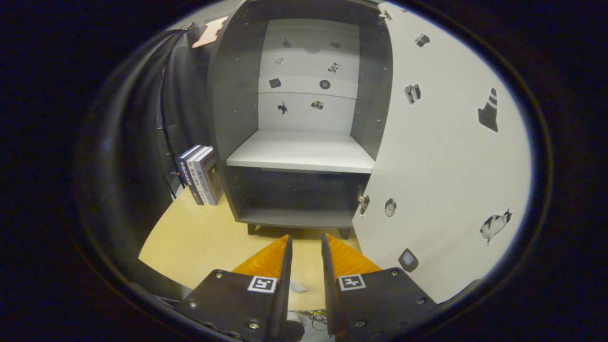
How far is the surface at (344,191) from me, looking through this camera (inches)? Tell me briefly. Roughly 20.8 inches from the viewpoint.
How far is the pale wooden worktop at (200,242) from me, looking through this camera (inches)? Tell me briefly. Roughly 15.3 inches from the viewpoint.
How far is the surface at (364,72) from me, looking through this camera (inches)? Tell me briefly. Roughly 14.4 inches from the viewpoint.
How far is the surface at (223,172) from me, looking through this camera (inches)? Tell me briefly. Roughly 12.1 inches from the viewpoint.
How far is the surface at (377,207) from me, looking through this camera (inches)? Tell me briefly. Roughly 11.3 inches from the viewpoint.
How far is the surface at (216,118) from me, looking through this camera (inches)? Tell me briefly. Roughly 9.8 inches from the viewpoint.
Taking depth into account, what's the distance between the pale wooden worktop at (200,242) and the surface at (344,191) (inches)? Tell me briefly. I'd say 21.5 inches.
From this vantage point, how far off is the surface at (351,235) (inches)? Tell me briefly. I'd say 18.9 inches.
